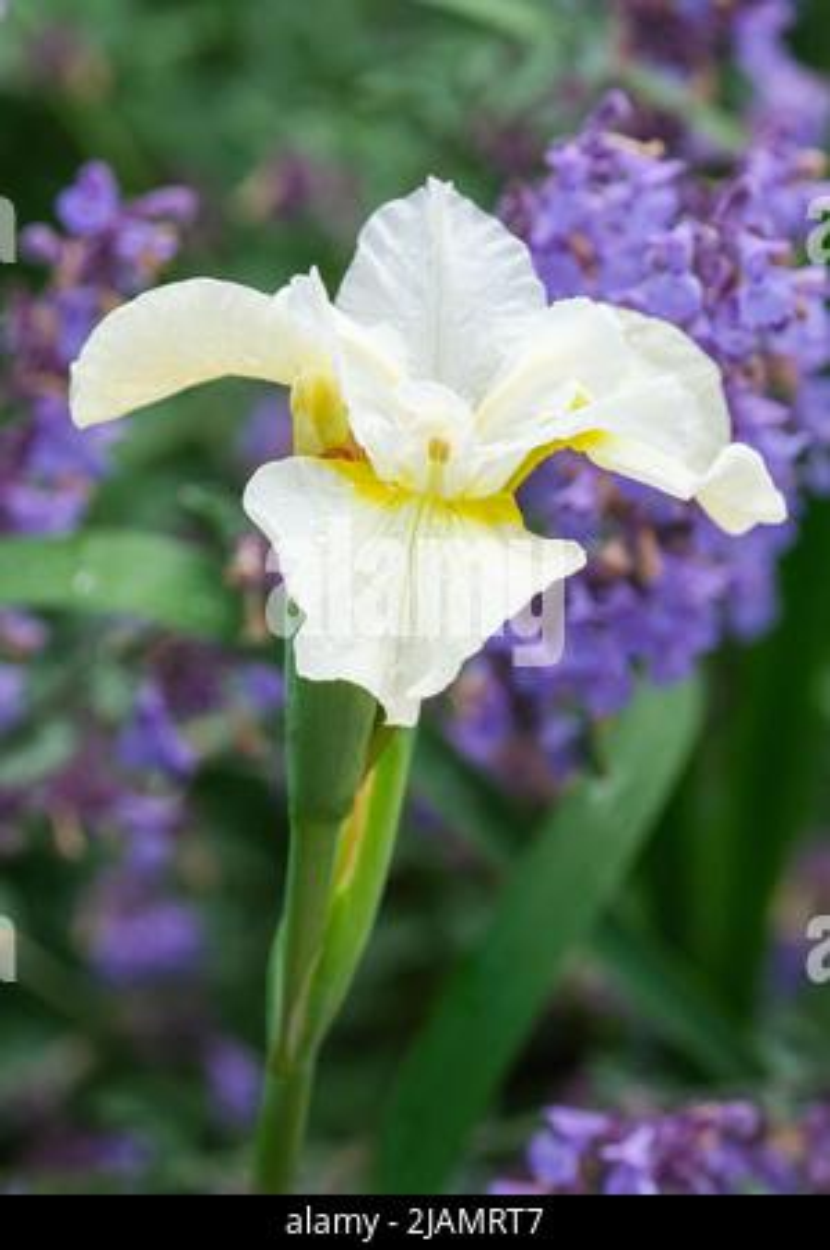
will need to grip the white iris flower at pixel (427, 430), how wide is it
Measure in inches. No need to be exact. 3 in
How far does the camera sit from the green leaf at pixel (529, 944) (inches)? No need to be exact. 21 in
Work out whether the blurred purple flower at pixel (657, 1154) or the white iris flower at pixel (427, 430) is the more distant one. The blurred purple flower
